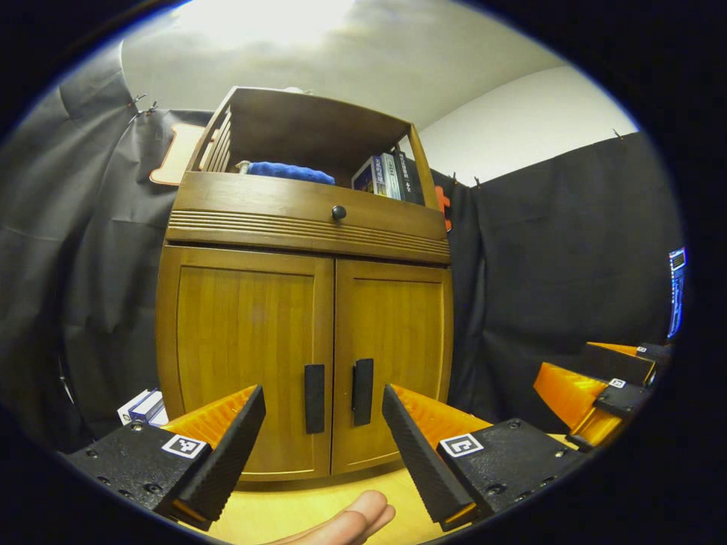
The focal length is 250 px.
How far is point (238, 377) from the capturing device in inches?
11.08

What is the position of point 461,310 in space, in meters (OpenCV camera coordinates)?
(0.491, 0.209, 1.120)

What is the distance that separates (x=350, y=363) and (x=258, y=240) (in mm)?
263

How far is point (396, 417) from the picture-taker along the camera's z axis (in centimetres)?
11.6

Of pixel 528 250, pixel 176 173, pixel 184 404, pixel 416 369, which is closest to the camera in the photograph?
pixel 184 404

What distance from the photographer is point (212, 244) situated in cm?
30.5

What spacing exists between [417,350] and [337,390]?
0.18m

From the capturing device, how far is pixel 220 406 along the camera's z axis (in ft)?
0.31

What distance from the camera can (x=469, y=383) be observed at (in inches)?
41.55

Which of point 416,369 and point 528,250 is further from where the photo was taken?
point 528,250

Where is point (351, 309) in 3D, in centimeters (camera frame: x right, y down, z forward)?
(-1.9, 6.7, 38.5)

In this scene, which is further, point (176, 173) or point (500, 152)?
point (500, 152)

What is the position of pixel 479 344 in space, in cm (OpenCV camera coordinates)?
(62.1, 41.1, 111.5)

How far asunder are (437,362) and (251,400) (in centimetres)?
42.9

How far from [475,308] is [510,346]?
0.29 metres

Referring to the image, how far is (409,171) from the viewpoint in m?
0.66

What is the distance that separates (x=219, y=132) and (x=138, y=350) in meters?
0.74

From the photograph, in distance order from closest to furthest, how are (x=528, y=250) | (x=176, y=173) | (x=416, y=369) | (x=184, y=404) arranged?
(x=184, y=404), (x=416, y=369), (x=176, y=173), (x=528, y=250)

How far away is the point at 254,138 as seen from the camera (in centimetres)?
61.7

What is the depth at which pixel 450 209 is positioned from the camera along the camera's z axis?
1.18m

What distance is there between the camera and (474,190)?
1.32 m

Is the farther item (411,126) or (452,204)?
(452,204)

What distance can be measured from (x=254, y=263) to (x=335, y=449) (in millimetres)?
388
